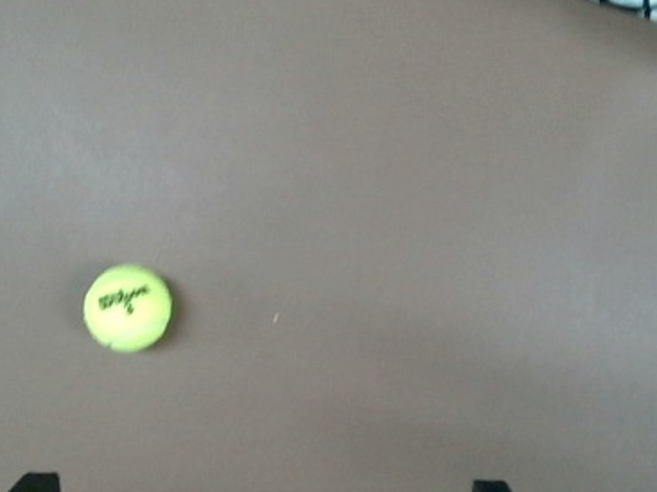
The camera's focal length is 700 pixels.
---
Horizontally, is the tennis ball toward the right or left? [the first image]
left
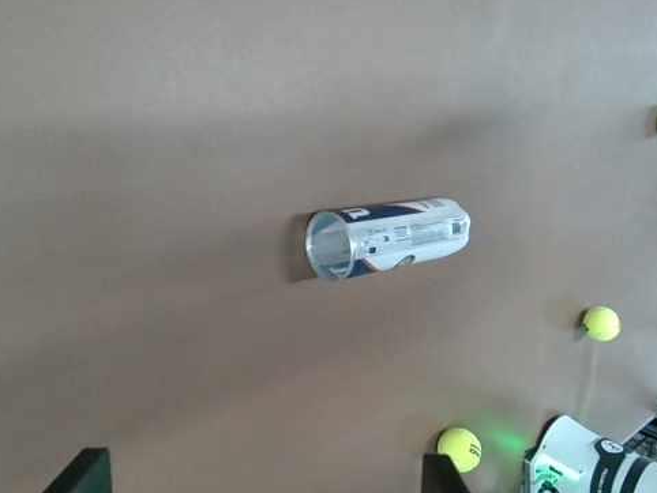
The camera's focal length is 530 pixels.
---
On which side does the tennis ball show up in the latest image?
right
